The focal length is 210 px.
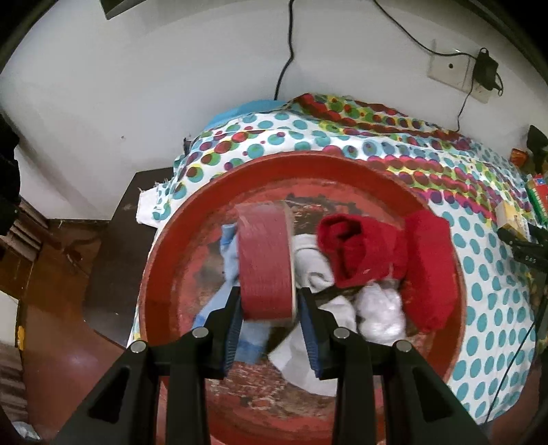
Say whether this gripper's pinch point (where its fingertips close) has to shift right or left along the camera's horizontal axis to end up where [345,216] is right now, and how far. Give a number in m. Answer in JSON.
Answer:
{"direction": "right", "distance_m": 0.058}

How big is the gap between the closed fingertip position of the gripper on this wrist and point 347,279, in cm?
5.9

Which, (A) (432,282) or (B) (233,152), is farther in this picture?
(B) (233,152)

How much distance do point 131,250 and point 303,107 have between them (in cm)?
48.8

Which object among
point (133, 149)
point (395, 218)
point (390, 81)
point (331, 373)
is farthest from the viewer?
point (133, 149)

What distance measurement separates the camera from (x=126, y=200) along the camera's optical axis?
0.516 metres

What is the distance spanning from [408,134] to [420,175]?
0.323 ft

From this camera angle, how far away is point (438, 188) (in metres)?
0.234

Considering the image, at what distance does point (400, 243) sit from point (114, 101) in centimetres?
63.9

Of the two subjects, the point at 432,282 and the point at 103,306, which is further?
the point at 103,306

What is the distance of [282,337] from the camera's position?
18.1 cm

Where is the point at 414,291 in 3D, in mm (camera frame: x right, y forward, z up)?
(127, 148, -48)

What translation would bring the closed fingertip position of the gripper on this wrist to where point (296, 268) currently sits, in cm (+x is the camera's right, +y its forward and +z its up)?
(2.1, 3.2, 0.9)

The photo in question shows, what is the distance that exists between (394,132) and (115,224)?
708 mm

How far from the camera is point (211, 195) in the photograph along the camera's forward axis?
0.238m

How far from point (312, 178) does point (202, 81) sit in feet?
0.996

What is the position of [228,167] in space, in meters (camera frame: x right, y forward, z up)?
(-0.059, 0.282, 0.098)

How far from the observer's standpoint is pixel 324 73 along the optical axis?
11.04 inches

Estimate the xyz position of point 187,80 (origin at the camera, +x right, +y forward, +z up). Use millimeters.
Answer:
(-166, 312, 313)

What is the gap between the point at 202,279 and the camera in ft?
0.713

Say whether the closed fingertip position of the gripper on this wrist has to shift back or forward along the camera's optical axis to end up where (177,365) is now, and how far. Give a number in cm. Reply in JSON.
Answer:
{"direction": "back", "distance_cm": 7.6}

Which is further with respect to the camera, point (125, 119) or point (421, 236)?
point (125, 119)

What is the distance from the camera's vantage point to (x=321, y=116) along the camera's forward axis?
1.072 ft

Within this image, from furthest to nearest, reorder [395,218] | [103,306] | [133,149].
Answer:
[133,149] > [103,306] > [395,218]

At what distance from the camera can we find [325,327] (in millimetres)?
80

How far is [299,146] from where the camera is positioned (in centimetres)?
27.5

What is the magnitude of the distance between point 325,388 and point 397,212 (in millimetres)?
206
